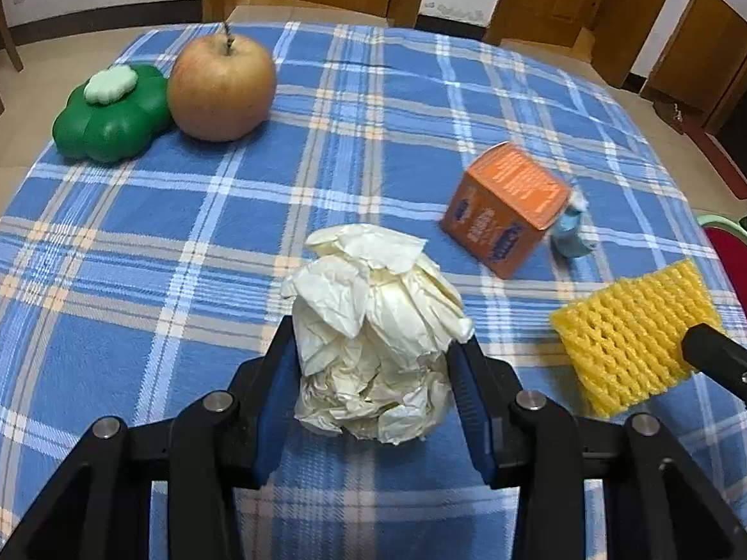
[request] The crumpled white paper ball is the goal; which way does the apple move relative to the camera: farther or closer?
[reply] Closer
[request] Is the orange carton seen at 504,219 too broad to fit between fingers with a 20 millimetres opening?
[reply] Yes
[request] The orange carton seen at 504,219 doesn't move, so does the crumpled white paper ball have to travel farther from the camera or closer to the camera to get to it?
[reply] Farther
